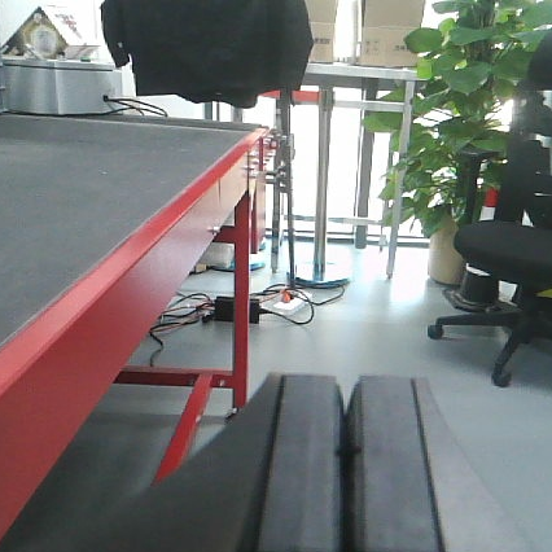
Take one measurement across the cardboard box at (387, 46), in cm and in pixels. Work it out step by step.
Actual span: about 15.9 cm
Edges: (387, 66), (388, 28)
Span in the image = sqrt((388 - 387)^2 + (66 - 28)^2) = 38 px
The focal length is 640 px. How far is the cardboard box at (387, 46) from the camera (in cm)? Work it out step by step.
Depth = focal length * actual span / span in the image = 640 * 15.9 / 38 = 267.8 cm
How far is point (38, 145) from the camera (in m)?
1.325
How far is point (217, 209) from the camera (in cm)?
111.8
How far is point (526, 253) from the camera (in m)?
2.002
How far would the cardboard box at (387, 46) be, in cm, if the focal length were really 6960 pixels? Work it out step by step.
Depth = focal length * actual span / span in the image = 6960 * 15.9 / 38 = 2912.2 cm
